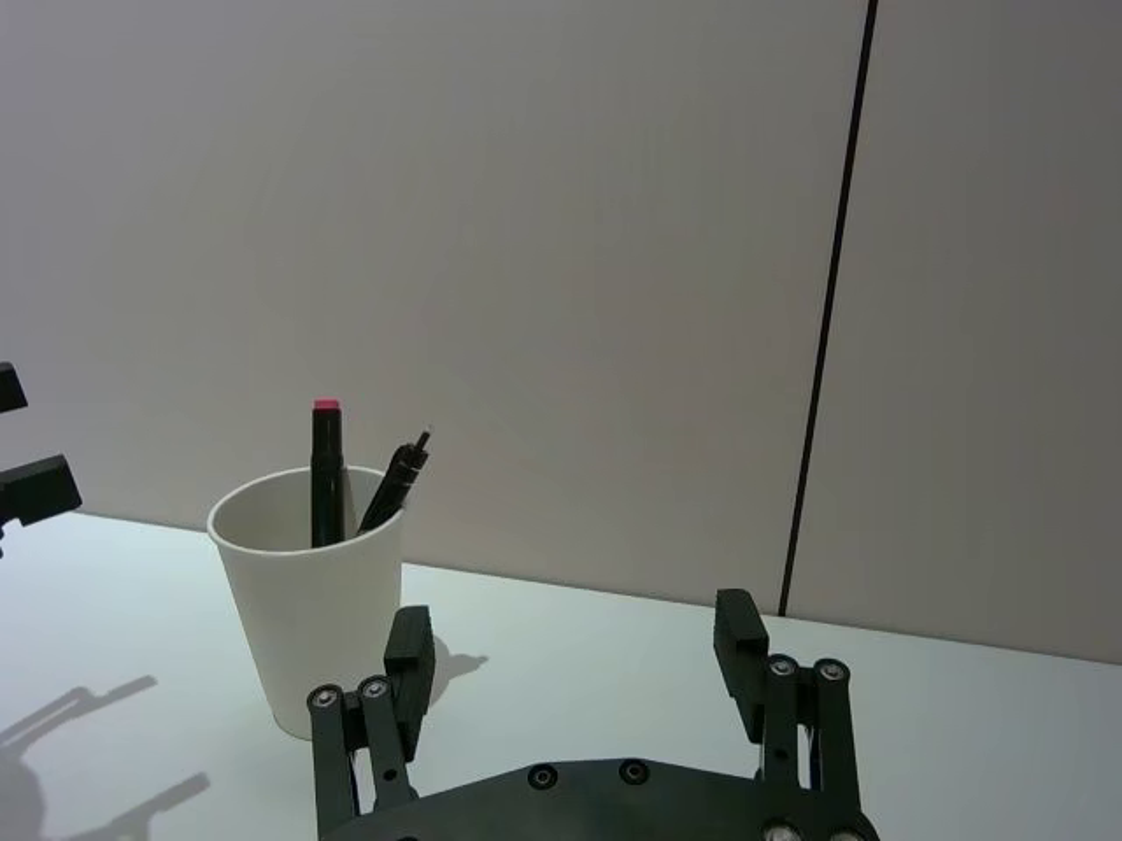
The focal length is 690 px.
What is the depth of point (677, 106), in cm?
35.3
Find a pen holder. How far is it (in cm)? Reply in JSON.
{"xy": [316, 594], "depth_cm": 29.4}
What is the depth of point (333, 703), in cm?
13.8
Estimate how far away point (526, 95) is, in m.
0.37
